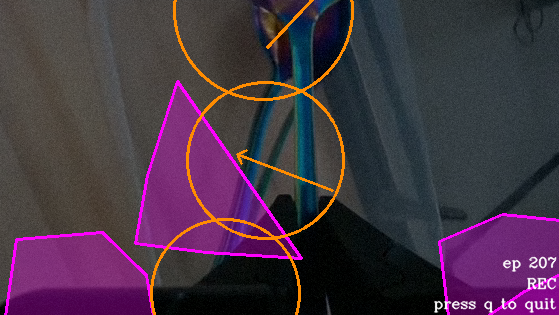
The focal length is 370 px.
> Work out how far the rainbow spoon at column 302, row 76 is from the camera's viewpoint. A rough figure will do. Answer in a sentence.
The depth is 109 millimetres.
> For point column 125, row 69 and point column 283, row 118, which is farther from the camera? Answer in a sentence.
The farther one is point column 283, row 118.
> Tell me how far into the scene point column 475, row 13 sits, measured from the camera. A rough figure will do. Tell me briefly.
Estimated at 1979 millimetres.
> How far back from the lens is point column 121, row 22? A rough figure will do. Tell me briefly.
Close to 195 millimetres.
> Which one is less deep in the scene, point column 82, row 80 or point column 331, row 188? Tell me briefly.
Going with point column 82, row 80.
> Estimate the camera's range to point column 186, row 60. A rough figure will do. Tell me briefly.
About 214 millimetres.
